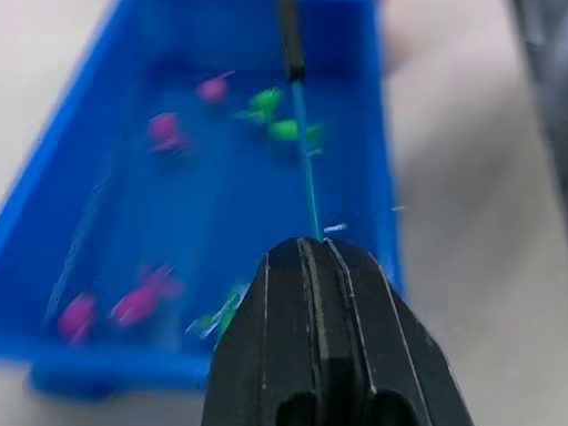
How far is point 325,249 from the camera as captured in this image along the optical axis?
7.9cm

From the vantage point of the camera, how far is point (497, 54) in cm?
41.4

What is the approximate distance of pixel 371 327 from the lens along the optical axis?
62 millimetres

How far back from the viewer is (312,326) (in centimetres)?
6.1

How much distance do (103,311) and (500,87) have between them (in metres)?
0.370

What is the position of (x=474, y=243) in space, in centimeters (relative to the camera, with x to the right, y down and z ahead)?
(12.9, 2.1, 28.7)

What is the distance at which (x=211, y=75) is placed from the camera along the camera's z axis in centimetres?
34.7

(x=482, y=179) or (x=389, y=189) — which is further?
(x=482, y=179)

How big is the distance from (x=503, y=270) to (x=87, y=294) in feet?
0.836

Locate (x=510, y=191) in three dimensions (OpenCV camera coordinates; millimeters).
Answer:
(169, -16, 314)

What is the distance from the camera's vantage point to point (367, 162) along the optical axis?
26.5 centimetres

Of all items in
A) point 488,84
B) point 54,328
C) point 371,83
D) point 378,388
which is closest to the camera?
point 378,388

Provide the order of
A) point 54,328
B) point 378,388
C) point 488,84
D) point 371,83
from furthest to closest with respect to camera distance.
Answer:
1. point 488,84
2. point 371,83
3. point 54,328
4. point 378,388

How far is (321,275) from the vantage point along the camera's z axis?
0.232 ft

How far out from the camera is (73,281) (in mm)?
236

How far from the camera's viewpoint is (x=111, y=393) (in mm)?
221

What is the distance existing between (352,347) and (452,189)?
28.2cm

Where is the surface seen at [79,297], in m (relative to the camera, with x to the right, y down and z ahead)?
(-0.109, 0.045, 0.233)

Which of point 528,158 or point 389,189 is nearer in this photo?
point 389,189

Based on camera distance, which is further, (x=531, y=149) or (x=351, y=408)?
(x=531, y=149)

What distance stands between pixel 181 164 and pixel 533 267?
248 millimetres

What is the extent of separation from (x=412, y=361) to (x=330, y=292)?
0.016 m
